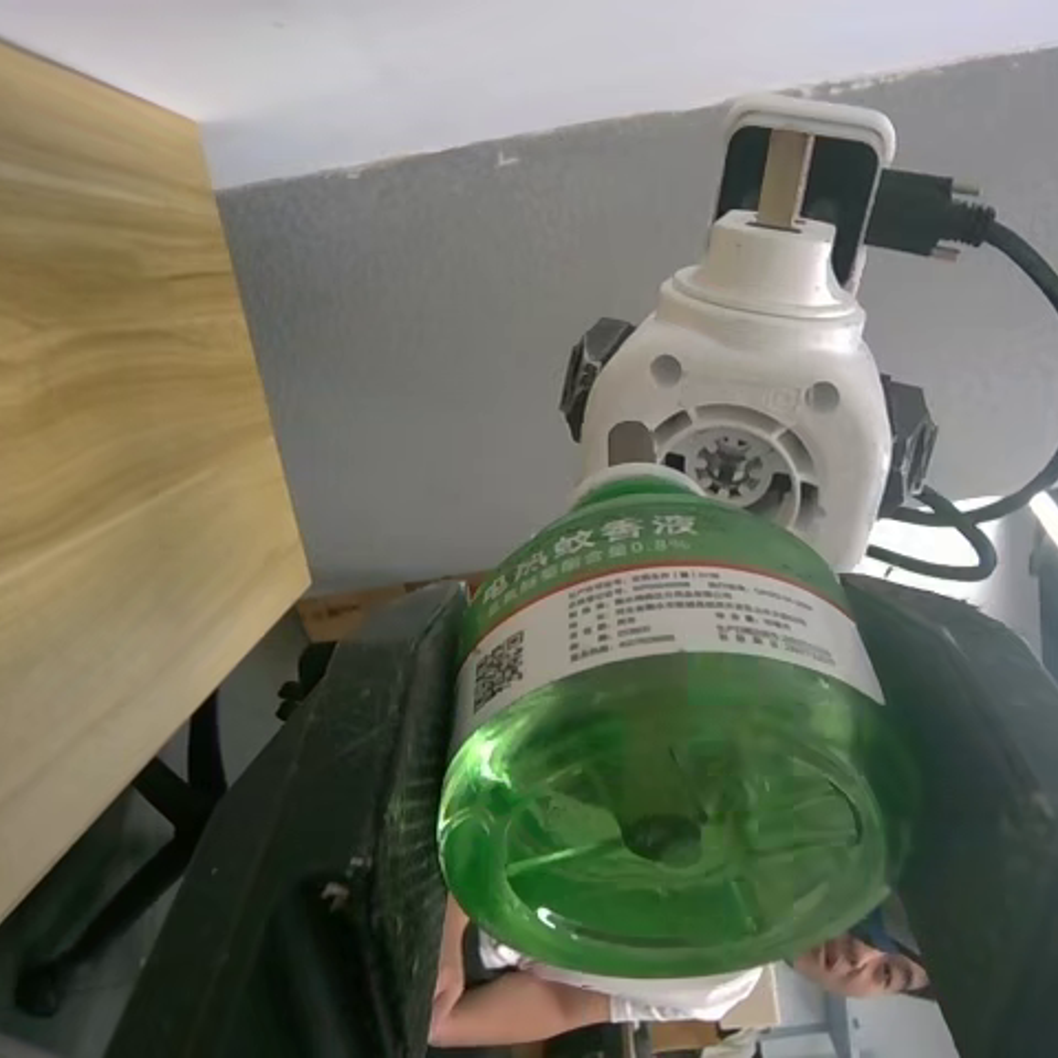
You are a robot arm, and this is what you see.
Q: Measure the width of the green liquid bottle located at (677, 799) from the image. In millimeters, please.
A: 38 millimeters
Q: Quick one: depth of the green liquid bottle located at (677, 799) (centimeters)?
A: 7.2 centimeters
